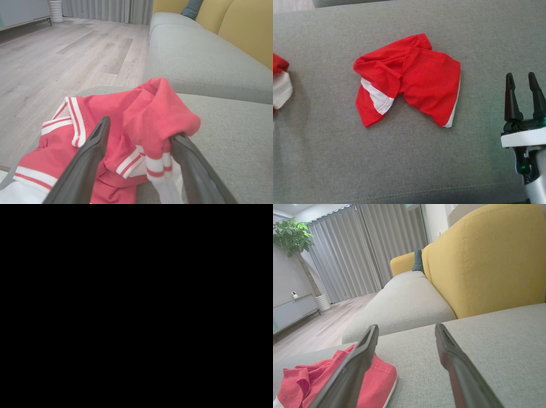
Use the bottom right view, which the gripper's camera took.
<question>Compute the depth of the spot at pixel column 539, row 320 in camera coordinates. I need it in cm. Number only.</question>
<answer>31.7</answer>
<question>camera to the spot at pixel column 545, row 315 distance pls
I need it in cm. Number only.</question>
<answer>33.0</answer>
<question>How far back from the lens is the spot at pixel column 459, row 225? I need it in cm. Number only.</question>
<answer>50.4</answer>
